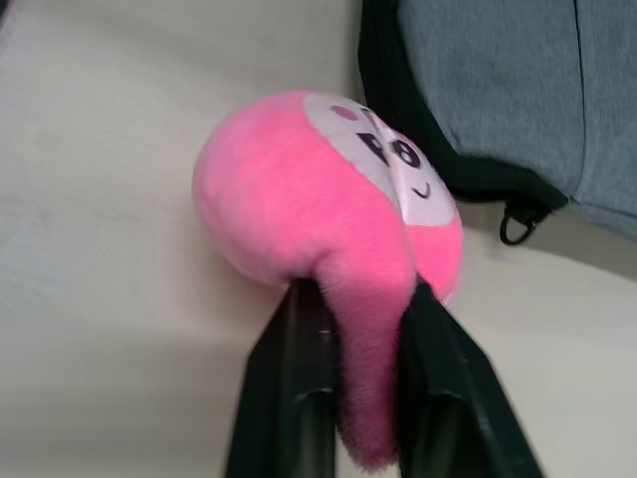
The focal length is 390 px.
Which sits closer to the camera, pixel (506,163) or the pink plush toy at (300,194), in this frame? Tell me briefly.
It's the pink plush toy at (300,194).
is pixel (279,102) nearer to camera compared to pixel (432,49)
Yep.
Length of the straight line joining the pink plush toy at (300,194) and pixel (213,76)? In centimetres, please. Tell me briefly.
The distance is about 7.1 cm.
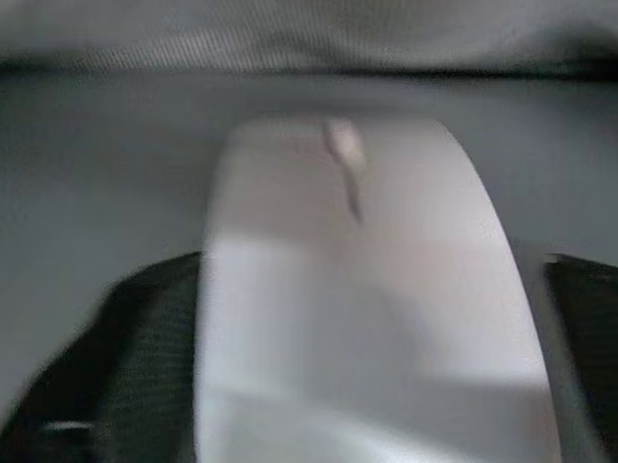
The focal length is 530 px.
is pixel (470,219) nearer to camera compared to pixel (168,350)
Nope.
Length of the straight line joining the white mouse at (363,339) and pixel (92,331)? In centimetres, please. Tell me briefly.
The distance is about 3.8 cm.
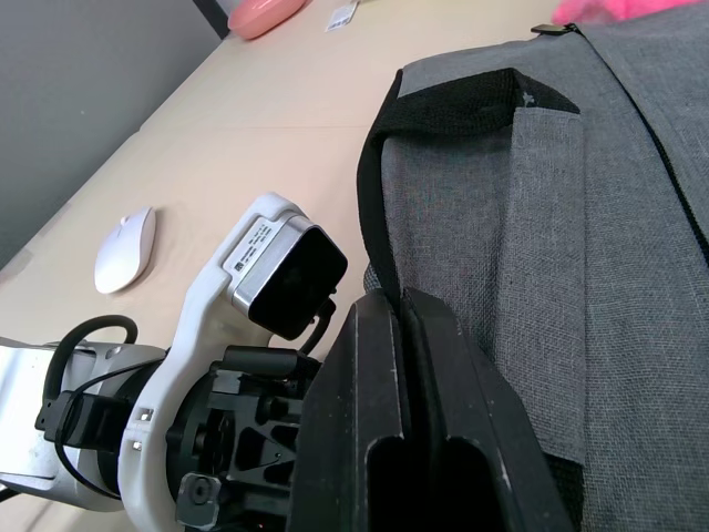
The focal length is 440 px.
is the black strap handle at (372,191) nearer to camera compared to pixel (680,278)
Nope.
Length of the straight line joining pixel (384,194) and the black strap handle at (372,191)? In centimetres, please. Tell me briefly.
The distance is about 0.4 cm.
